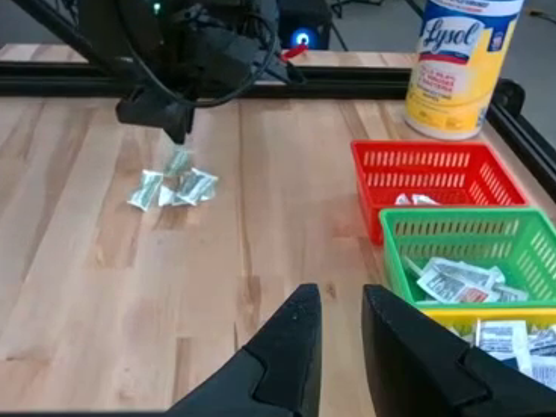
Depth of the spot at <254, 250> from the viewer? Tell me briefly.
462 mm from the camera.
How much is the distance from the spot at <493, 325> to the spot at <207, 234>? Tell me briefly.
Approximately 268 mm.
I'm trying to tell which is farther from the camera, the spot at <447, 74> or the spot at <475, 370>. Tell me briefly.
Farther: the spot at <447, 74>
